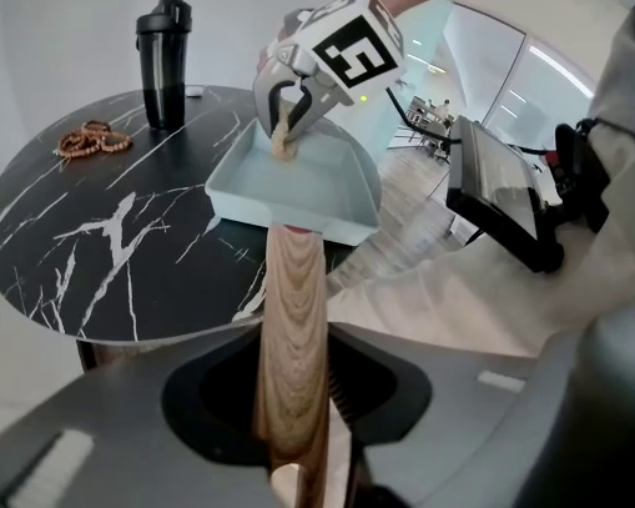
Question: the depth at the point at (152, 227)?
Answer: 13.0cm

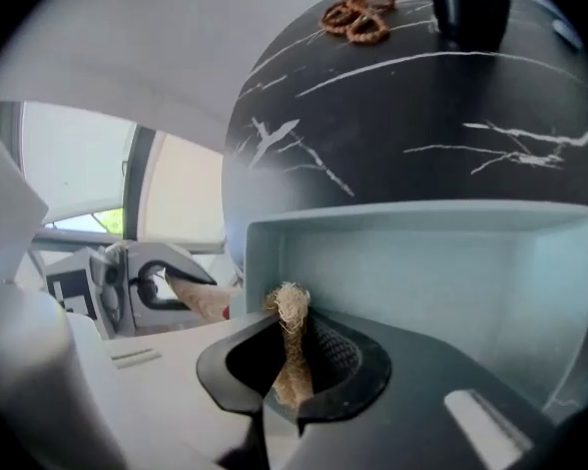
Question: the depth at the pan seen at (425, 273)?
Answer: 6.5cm

